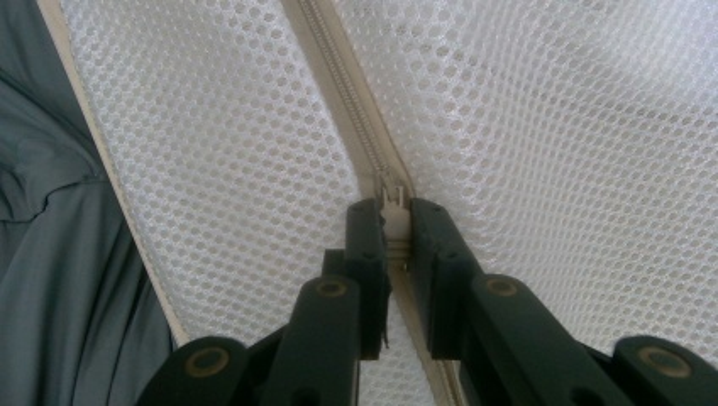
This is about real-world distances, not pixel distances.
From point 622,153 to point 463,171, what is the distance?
8.1 centimetres

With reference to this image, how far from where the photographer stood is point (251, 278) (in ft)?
0.34

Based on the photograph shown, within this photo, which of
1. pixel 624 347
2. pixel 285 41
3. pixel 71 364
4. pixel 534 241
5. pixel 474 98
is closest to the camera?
pixel 624 347

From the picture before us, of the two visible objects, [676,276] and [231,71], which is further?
[676,276]

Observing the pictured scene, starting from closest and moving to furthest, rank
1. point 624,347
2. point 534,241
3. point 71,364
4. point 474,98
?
point 624,347 < point 474,98 < point 534,241 < point 71,364

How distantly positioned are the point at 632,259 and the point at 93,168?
25.9cm

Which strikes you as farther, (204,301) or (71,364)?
(71,364)

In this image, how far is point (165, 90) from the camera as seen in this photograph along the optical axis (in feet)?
0.32

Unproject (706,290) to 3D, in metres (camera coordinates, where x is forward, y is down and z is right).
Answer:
(0.139, 0.033, 0.132)

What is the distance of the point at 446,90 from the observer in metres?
0.10

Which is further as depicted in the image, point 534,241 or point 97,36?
point 534,241

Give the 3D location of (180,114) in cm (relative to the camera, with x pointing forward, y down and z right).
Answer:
(9.7, -2.3, -4.7)

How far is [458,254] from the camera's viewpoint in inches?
2.82

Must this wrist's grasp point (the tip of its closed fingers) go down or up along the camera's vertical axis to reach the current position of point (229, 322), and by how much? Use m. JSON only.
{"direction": "down", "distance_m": 0.028}

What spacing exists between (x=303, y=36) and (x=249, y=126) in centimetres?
2.6

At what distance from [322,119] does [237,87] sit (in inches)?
0.90

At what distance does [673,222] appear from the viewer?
0.453 ft

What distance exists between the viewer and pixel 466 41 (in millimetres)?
107

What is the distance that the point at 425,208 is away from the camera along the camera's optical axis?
0.294 ft

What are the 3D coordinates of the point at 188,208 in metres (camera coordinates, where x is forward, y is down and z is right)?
(0.102, 0.002, -0.047)

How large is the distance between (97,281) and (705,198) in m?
0.27

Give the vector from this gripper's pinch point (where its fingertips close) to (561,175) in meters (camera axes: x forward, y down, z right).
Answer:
(0.023, -0.017, 0.066)

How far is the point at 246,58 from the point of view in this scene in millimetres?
91

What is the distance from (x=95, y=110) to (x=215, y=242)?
0.05 m

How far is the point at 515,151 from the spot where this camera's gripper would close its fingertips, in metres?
0.05

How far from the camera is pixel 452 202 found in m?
0.10

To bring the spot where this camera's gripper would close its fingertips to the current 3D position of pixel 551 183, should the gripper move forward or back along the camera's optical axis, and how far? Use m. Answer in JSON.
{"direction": "forward", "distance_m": 0.022}
